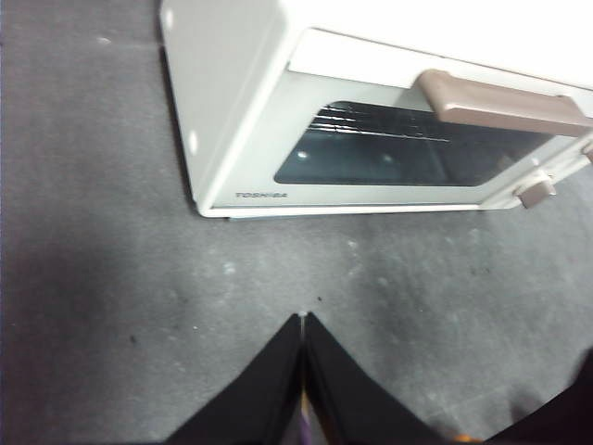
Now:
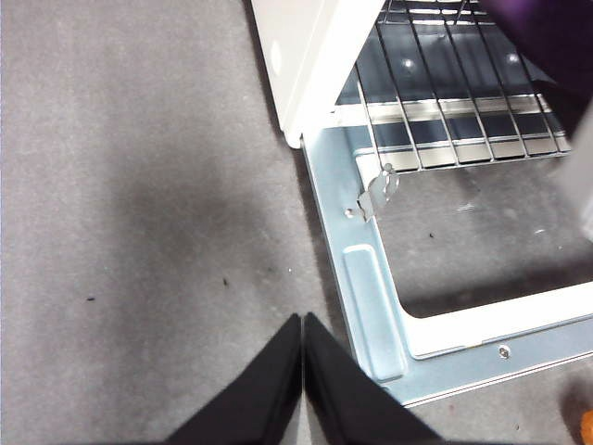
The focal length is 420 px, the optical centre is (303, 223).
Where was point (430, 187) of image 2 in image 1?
[319, 257]
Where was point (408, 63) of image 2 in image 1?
[304, 154]
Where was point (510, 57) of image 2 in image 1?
[385, 157]
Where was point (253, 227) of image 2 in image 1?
[163, 288]
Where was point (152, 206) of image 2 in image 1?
[65, 266]
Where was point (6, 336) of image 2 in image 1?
out of view
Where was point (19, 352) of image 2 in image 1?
out of view
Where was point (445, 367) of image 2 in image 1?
hidden
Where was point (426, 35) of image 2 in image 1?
[319, 133]
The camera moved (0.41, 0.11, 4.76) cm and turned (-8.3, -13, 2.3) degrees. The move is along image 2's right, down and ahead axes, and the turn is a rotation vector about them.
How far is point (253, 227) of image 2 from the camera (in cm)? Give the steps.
Same point in image 1: (163, 288)
Lens distortion: small
Corrected for the turn = (163, 288) rotated by (8.3, 13, -2.3) degrees = (266, 228)
Disparity in x = 266 - 253 = 13 px
Pixels from centre = 266 - 303 = -37 px
Depth = (focal length * move right - pixels from centre * move ahead) / disparity = (420 * 0.41 - (-37) * 4.76) / 13 = (172.2 - (-176.12)) / 13 = 348.32 / 13 = 26.8 cm
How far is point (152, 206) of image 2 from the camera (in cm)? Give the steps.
Same point in image 1: (65, 266)
Lens distortion: small
Corrected for the turn = (65, 266) rotated by (8.3, 13, -2.3) degrees = (180, 210)
Disparity in x = 180 - 152 = 28 px
Pixels from centre = 180 - 303 = -123 px
Depth = (focal length * move right - pixels from centre * move ahead) / disparity = (420 * 0.41 - (-123) * 4.76) / 28 = (172.2 - (-585.48)) / 28 = 757.68 / 28 = 27.1 cm
